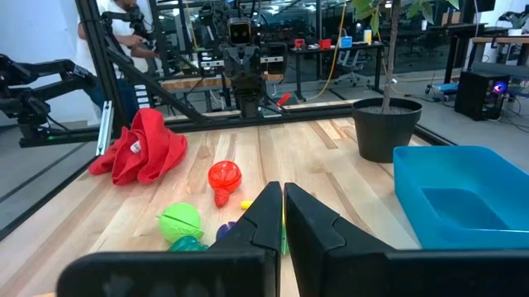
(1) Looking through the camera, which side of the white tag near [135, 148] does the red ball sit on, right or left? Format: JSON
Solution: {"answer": "right"}
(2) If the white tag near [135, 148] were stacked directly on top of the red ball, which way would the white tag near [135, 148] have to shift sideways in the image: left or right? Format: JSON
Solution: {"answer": "right"}
